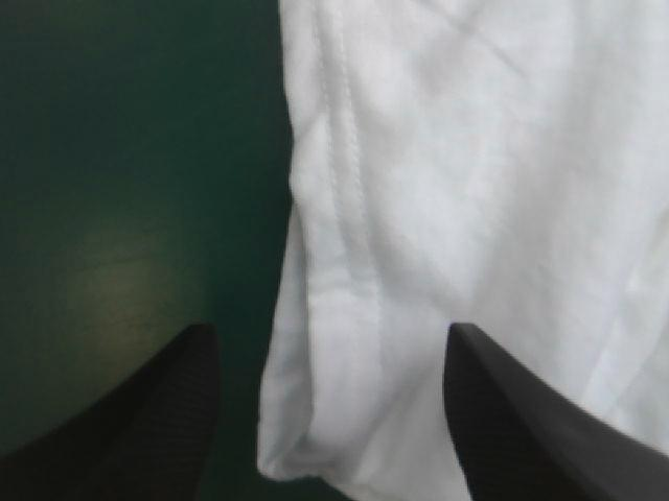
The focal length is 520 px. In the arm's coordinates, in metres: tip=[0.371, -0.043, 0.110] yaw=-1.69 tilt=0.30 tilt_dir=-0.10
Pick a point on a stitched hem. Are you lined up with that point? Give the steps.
Stitched hem: at (351, 177)
Going straight down, the gripper lands at: (336, 347)
Offset right in the picture ≈ 0.005 m
Offset up in the picture ≈ 0.042 m
Picture right, in the arm's axes = (cos(yaw), sin(yaw)) = (cos(-1.69), sin(-1.69)) = (-0.119, -0.993)
Picture up, in the arm's axes = (-sin(yaw), cos(yaw)) = (0.993, -0.119)
Move = offset right × picture right + offset up × picture up = 0.005 × (-0.119, -0.993) + 0.042 × (0.993, -0.119) = (0.041, -0.010) m
New position = tip + move = (0.371, -0.043) + (0.041, -0.010) = (0.412, -0.053) m
Distance to move = √(0.041² + (-0.010)²) = 0.042 m
Lined up (within 0.02 m)? 0.042 ≥ 0.02, so no
